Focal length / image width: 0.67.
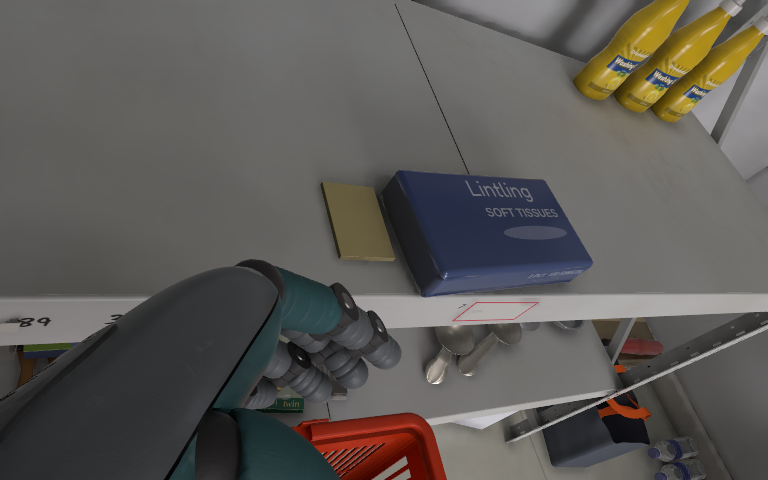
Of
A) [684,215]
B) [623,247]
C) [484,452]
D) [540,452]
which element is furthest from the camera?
[540,452]

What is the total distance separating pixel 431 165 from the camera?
54.2cm

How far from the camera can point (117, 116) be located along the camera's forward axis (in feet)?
1.27

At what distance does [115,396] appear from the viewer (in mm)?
82

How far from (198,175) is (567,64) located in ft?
2.41

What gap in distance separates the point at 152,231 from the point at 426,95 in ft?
1.24

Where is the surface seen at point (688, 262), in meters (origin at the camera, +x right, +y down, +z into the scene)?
(0.408, 0.030, 0.695)

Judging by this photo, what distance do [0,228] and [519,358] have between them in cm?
97.2

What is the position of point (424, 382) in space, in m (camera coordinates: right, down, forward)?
(0.074, 0.259, 0.941)

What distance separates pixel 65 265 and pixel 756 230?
1.00 m

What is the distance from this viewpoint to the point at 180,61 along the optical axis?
452 mm

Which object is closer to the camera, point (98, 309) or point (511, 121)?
point (98, 309)

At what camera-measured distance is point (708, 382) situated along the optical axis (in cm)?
175.7

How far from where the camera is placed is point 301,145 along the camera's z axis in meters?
0.47

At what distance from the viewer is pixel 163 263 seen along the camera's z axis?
1.110 ft

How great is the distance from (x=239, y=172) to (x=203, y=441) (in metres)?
0.35

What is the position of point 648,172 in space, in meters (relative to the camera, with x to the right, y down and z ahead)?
(0.410, -0.105, 0.803)

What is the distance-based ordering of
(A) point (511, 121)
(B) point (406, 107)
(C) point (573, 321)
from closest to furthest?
(B) point (406, 107) < (A) point (511, 121) < (C) point (573, 321)

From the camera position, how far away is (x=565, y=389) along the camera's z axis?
1.10 metres

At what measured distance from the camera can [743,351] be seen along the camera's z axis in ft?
5.49

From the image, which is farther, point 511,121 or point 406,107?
point 511,121

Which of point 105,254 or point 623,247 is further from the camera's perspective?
point 623,247

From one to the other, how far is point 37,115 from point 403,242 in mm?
282
